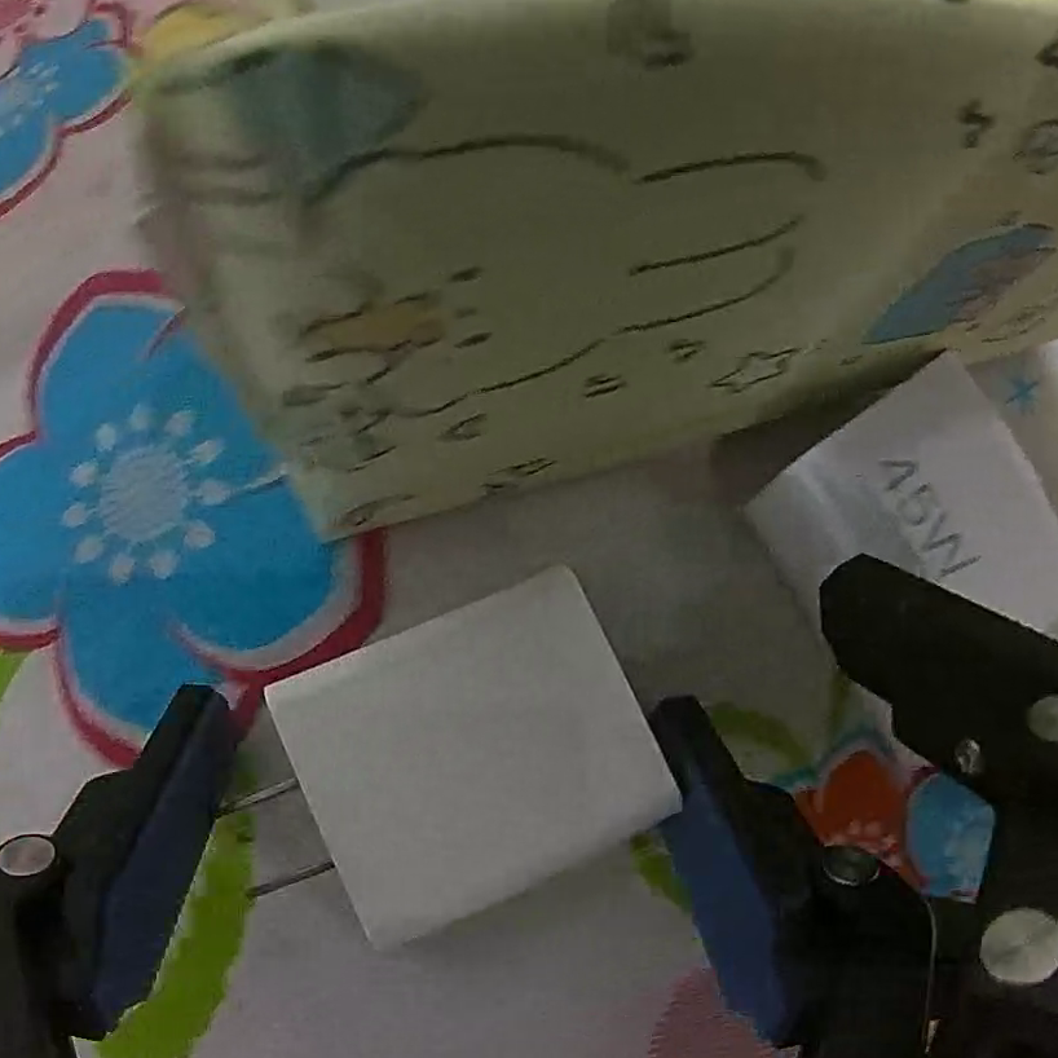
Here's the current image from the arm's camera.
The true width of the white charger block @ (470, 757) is 4.4 cm.
